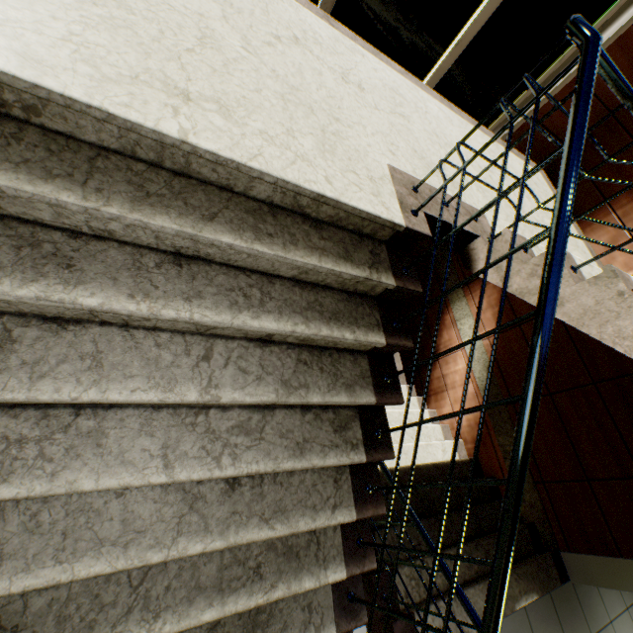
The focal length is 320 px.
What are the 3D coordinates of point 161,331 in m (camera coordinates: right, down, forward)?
(-0.68, 0.07, 1.38)

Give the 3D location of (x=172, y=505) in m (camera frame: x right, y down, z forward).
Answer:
(-0.64, 0.85, 1.42)

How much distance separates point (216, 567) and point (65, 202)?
1.71 metres

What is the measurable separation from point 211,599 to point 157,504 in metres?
0.54

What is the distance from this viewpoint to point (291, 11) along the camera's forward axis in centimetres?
240

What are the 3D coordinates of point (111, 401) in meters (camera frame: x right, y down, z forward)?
(-0.77, 0.32, 1.19)

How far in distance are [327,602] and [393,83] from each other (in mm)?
3981

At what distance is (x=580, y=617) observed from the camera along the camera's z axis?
349 centimetres

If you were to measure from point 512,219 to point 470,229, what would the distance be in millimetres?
948

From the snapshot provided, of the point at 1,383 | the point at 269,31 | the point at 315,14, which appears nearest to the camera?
the point at 1,383

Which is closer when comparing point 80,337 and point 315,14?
point 80,337

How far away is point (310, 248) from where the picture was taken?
1.58 m

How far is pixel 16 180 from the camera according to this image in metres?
1.02

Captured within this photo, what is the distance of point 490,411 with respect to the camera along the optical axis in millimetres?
4727

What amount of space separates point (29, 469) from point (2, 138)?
113 cm

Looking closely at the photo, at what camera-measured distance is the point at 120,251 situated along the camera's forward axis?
49.9 inches

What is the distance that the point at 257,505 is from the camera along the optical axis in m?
1.59

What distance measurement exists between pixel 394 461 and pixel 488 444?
5.23 feet

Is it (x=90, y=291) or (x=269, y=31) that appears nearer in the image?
(x=90, y=291)

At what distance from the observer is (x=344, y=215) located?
67.1 inches

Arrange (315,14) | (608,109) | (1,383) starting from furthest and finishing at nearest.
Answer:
(608,109) > (315,14) > (1,383)

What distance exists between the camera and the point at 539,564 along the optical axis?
3.54 m

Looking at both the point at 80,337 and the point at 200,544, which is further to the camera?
the point at 200,544
